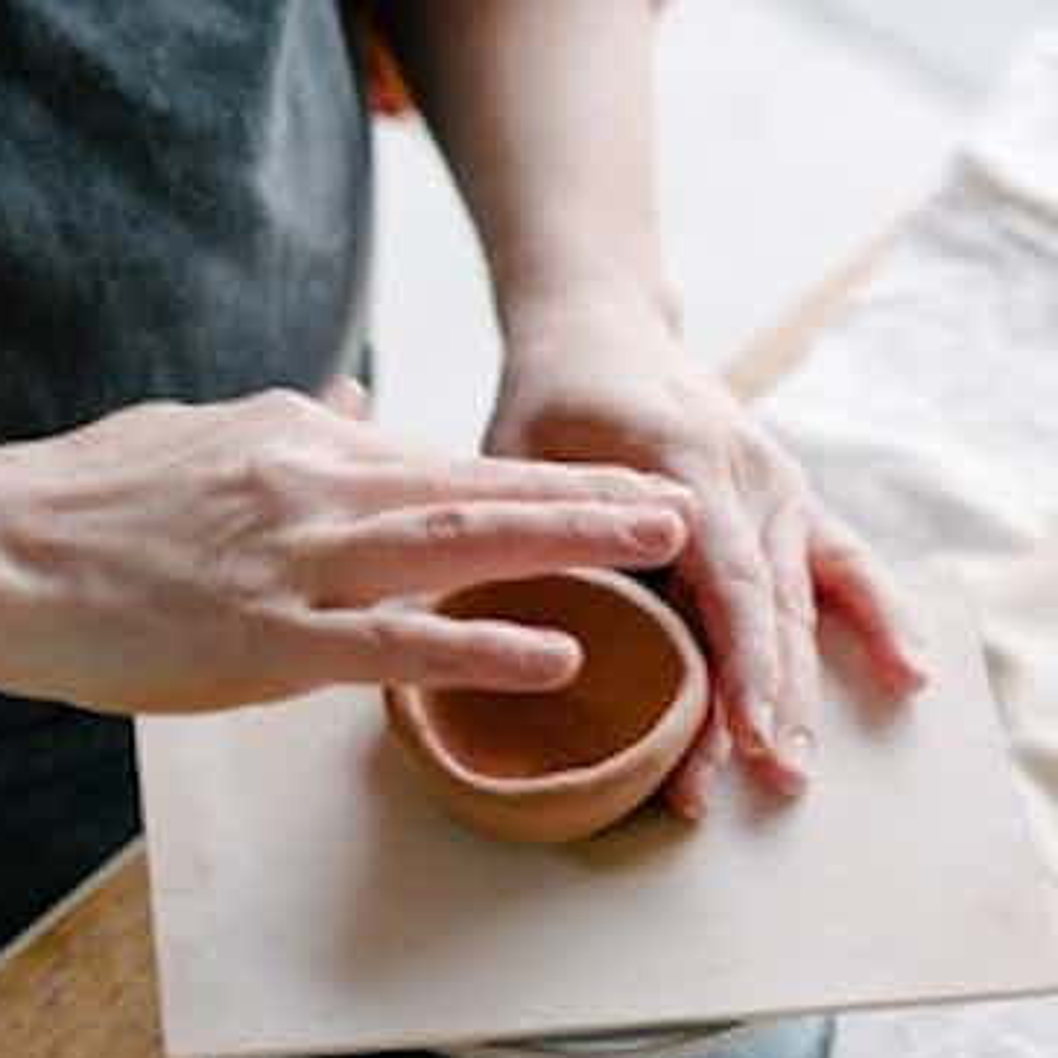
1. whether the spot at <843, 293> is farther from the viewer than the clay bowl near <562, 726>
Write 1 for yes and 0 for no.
1
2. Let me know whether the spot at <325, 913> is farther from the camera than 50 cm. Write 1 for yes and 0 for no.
1
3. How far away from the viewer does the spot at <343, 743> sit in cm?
87.0 cm
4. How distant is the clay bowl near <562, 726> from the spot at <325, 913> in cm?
8.2 cm
